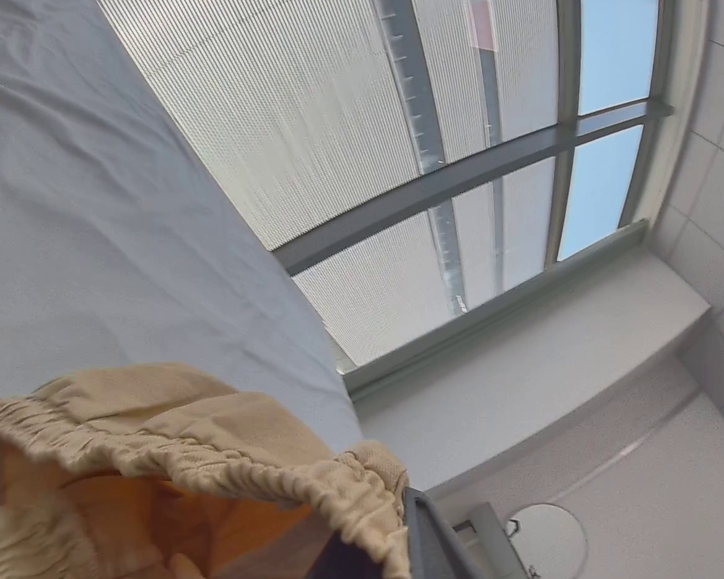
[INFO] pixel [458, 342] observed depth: 210.4 centimeters
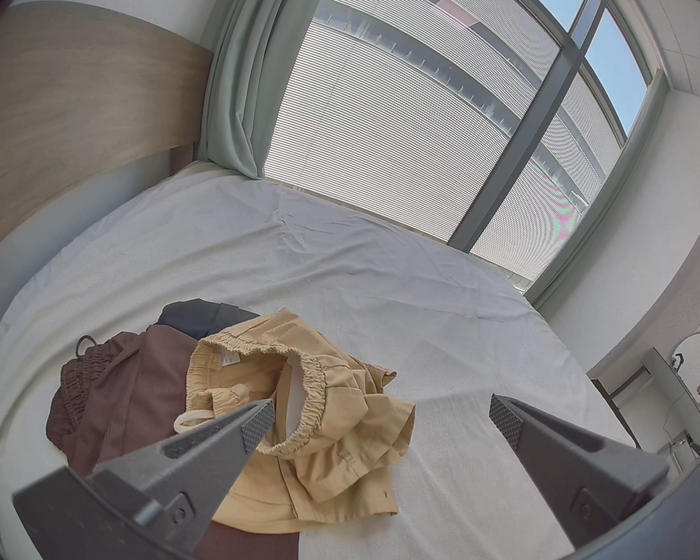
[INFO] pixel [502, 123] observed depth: 105.0 centimeters
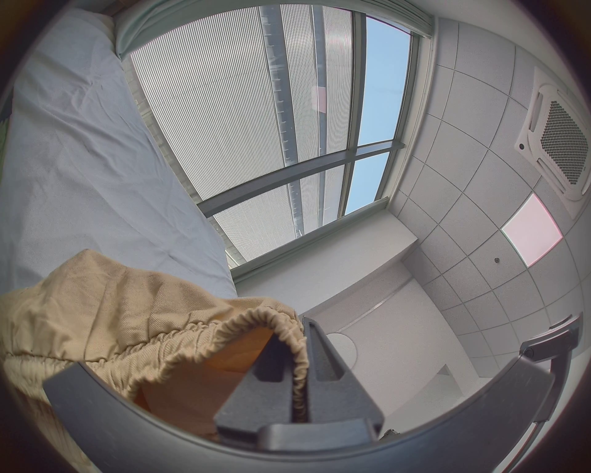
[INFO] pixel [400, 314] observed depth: 227.4 centimeters
